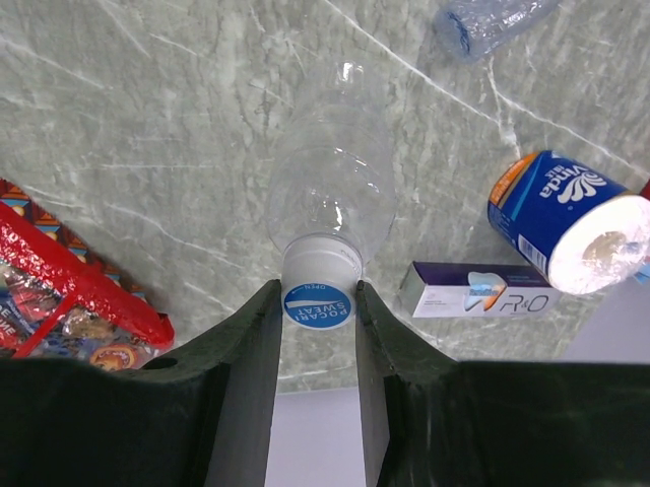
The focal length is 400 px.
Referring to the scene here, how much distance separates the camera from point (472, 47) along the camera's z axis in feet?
0.90

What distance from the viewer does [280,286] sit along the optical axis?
143 millimetres

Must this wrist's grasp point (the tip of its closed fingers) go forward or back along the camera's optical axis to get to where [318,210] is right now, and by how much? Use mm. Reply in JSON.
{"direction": "forward", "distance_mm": 25}

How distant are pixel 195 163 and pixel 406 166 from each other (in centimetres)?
18.6

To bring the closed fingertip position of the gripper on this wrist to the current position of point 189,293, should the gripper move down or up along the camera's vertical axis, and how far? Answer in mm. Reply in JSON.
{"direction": "down", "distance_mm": 34}

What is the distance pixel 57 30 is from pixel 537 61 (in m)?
0.36

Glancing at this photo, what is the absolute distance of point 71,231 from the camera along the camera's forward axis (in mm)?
331

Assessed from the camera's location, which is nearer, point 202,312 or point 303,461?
point 202,312

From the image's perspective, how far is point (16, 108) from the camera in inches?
10.75

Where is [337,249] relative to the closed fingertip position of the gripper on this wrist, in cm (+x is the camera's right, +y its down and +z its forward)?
(0.7, -1.5, 0.5)

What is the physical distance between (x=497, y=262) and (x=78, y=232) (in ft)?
1.42

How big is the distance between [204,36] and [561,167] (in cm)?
32.1

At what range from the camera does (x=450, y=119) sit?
353 mm

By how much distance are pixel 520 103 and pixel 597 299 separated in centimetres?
36.2

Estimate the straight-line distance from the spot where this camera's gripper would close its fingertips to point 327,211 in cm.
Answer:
4.0

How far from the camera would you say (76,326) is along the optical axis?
320 millimetres

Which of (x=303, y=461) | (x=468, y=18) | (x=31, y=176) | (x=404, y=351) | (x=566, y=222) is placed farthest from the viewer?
(x=303, y=461)

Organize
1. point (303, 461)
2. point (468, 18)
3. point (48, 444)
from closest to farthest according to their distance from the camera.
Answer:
point (48, 444), point (468, 18), point (303, 461)

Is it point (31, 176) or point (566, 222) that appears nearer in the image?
point (31, 176)

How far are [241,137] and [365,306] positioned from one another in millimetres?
244

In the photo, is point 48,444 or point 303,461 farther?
point 303,461

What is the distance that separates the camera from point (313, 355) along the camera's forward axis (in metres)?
0.49

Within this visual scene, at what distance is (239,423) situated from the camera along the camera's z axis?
75mm

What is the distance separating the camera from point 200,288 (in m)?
0.40

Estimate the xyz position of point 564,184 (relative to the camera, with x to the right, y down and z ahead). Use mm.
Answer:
(203, -50, 348)

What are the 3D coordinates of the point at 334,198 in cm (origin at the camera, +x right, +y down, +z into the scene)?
(0.1, -1.9, 17.9)

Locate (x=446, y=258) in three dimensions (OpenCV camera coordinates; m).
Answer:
(0.128, 0.019, 0.450)
